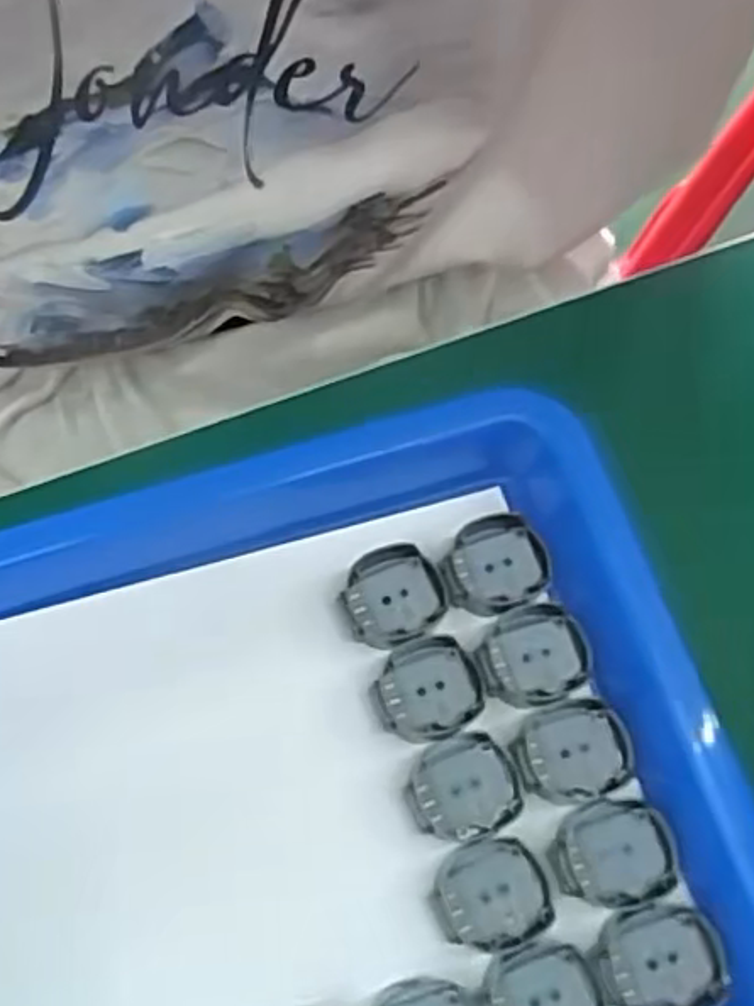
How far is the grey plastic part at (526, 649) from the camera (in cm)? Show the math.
Edge pixels: (476, 655), (588, 655)
Physical size ≈ 2.9 cm
Size in the image = 588 - 476 = 112 px
Focal length ≈ 980 px
Distance = focal length · physical size / size in the image = 980 · 2.9 / 112 = 25.4 cm
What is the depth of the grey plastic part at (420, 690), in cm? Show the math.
Edge pixels: (370, 691), (483, 691)
Physical size ≈ 2.9 cm
Size in the image = 483 - 370 = 113 px
Distance = focal length · physical size / size in the image = 980 · 2.9 / 113 = 25.2 cm
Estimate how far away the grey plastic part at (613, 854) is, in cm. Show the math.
Edge pixels: (549, 855), (674, 855)
Physical size ≈ 3.1 cm
Size in the image = 674 - 549 = 125 px
Distance = focal length · physical size / size in the image = 980 · 3.1 / 125 = 24.3 cm
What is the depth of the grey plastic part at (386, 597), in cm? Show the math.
Edge pixels: (344, 616), (440, 578)
Physical size ≈ 2.8 cm
Size in the image = √((440 - 344)² + (616 - 578)²) = 103 px
Distance = focal length · physical size / size in the image = 980 · 2.8 / 103 = 26.6 cm
